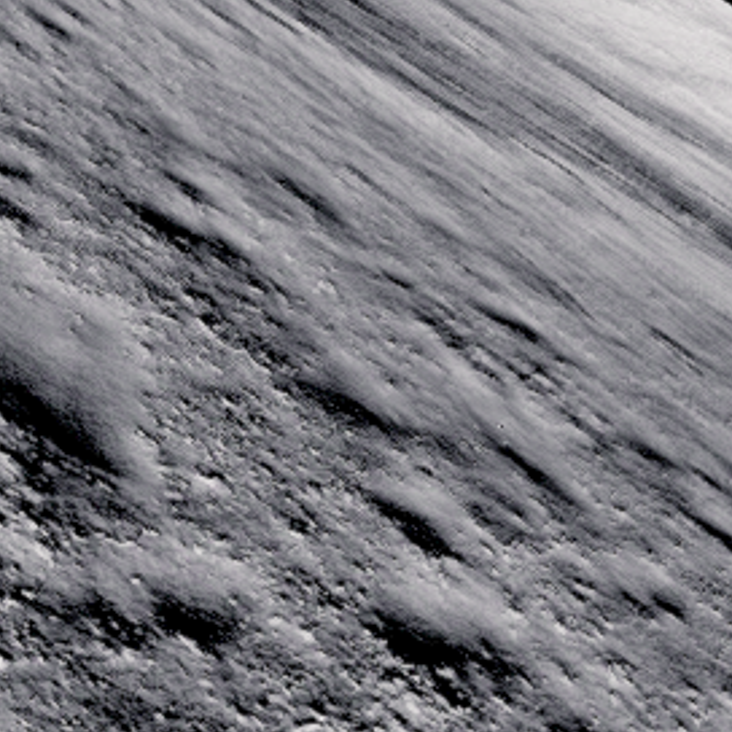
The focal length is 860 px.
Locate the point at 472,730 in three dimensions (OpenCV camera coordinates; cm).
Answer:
(52, 181, 414)

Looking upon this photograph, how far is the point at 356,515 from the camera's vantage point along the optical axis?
513cm

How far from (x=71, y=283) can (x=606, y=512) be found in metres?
4.56

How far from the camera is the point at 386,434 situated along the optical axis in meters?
6.20

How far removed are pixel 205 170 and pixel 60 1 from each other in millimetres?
3819

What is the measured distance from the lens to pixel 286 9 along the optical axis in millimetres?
19426

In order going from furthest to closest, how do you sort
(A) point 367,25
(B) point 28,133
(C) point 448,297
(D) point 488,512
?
(A) point 367,25
(C) point 448,297
(B) point 28,133
(D) point 488,512

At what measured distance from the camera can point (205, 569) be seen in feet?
13.1

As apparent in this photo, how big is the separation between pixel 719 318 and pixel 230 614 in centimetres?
1524

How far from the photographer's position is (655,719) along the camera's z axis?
16.9 feet

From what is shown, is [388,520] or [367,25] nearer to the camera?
[388,520]

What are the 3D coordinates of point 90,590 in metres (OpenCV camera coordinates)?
(-1.19, 0.97, 3.48)

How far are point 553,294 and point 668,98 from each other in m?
59.2

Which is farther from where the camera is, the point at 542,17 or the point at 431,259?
the point at 542,17

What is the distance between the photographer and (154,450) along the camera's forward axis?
179 inches

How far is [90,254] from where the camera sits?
19.5 feet

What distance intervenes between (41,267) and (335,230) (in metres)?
4.29

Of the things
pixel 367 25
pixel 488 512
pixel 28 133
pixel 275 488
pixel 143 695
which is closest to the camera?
pixel 143 695

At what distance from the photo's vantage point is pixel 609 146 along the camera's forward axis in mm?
33164

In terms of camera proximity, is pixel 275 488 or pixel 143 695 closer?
pixel 143 695

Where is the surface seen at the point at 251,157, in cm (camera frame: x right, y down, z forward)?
(-131, -222, 976)

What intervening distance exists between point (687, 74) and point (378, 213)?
235 ft

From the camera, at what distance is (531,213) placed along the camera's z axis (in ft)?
51.5
